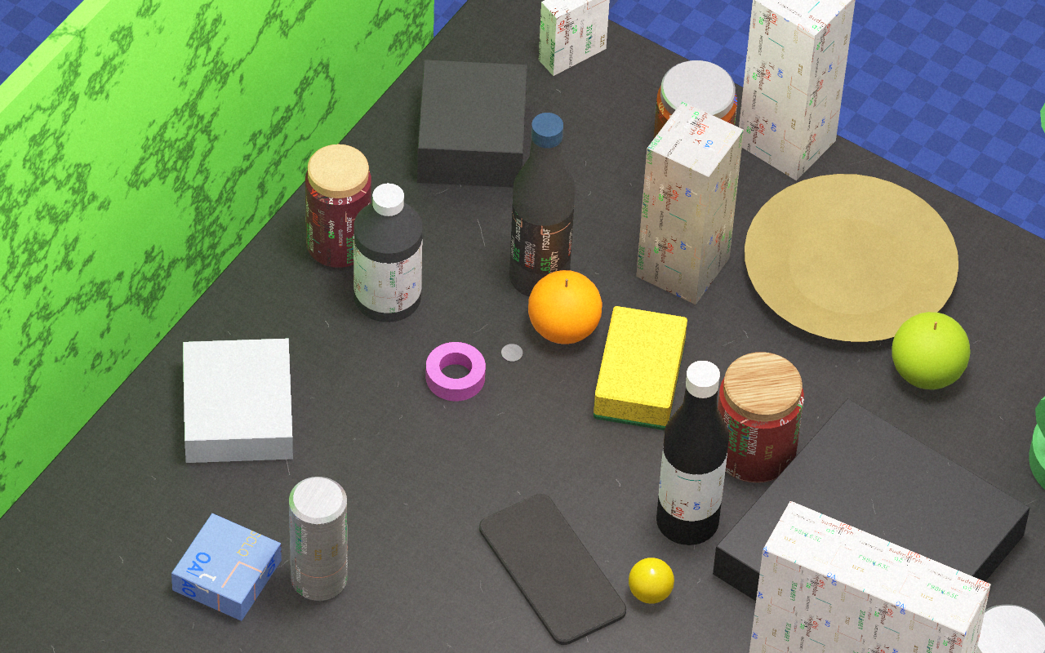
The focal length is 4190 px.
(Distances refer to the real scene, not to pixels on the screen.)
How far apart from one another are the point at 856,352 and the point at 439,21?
1.479 meters

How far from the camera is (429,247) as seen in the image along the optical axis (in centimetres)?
417.9

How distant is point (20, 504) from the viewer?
13.040ft

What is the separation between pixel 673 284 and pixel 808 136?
214mm

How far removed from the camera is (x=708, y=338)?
412.0 cm

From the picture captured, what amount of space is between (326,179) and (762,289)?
0.446 m

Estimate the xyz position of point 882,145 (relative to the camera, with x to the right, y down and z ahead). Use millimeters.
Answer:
(461, -231, 5357)

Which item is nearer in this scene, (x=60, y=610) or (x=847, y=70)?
(x=60, y=610)

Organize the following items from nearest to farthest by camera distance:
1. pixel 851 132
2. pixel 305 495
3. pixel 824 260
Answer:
pixel 305 495 < pixel 824 260 < pixel 851 132

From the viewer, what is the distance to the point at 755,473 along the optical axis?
3.995 meters

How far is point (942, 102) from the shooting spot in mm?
5404

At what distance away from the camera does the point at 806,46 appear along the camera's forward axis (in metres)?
4.089

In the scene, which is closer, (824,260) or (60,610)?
(60,610)

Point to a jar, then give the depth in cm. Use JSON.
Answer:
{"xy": [335, 202], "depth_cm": 407.4}

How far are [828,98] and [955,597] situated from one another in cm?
76.7

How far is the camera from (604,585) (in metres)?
3.928

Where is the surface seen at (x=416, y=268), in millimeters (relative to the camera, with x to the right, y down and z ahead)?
(-103, -56, 4078)

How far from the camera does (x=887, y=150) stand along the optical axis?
5.352 meters
